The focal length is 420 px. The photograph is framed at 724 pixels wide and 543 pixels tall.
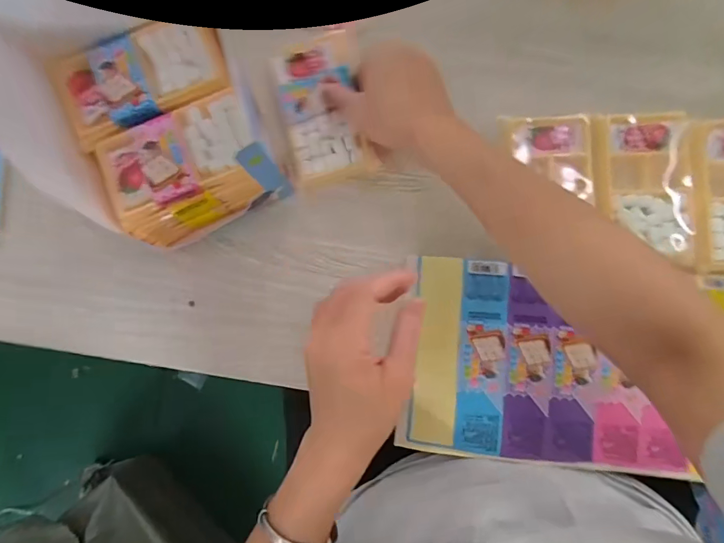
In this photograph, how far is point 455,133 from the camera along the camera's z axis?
0.966 ft

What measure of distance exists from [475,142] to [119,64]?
0.300m

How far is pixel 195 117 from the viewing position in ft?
1.122

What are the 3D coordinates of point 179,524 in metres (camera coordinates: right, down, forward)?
(-0.425, 0.589, 0.969)

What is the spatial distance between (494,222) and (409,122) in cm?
9.5

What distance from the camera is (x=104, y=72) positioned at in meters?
0.349

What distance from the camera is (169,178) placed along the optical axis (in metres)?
0.331

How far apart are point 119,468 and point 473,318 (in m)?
1.038

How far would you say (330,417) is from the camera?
27.3cm

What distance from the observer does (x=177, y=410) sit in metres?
1.026

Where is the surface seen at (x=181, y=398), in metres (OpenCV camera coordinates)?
(-0.446, 0.314, 1.028)

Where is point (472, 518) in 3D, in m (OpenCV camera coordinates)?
(0.084, 0.188, 0.317)

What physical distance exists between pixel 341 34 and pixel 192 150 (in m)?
0.184

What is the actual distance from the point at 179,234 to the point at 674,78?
1.613ft

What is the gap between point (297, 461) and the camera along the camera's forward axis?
0.296 m

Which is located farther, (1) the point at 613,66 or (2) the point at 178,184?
(1) the point at 613,66

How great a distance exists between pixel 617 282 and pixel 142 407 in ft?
3.589

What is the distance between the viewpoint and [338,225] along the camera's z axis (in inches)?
15.84

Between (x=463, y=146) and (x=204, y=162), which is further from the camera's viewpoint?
(x=204, y=162)

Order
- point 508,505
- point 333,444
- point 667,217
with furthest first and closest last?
point 667,217
point 508,505
point 333,444

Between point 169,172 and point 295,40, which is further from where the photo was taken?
point 295,40

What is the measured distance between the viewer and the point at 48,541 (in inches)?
31.26

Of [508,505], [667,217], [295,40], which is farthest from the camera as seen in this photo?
[295,40]
